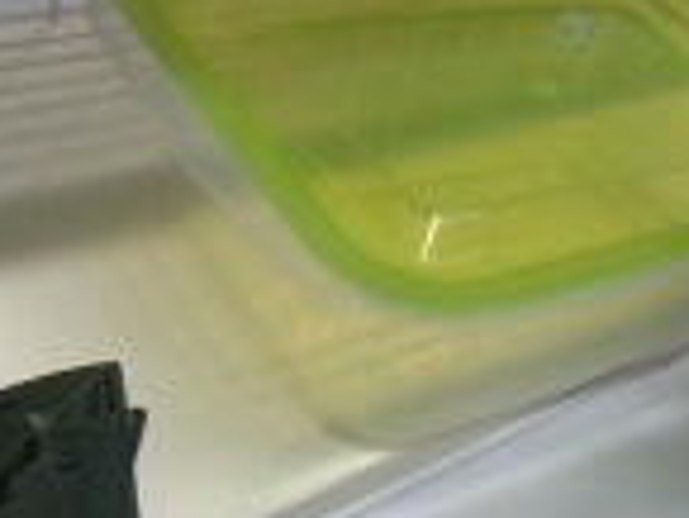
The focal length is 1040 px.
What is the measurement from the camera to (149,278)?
0.220 meters

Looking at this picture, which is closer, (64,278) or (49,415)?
(49,415)

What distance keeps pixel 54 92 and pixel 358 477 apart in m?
0.125

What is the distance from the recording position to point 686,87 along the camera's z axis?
0.260 meters

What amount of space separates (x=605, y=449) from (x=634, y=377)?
0.089 ft

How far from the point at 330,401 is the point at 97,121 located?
95 millimetres

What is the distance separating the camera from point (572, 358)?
22.1 centimetres

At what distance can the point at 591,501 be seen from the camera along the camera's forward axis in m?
0.211

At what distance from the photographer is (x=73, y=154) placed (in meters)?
0.246

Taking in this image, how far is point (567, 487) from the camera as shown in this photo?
0.698ft

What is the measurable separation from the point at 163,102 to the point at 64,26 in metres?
0.103

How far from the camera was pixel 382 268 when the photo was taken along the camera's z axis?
0.161 meters

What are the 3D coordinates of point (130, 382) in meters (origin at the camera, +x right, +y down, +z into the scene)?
(-0.038, 0.023, 0.198)

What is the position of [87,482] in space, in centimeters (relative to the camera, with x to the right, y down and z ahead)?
(-1.9, 1.7, 8.3)

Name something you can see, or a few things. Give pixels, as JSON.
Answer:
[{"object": "box", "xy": [506, 92]}]

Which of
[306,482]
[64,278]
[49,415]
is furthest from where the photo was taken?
[64,278]

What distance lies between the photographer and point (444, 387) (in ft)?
0.658
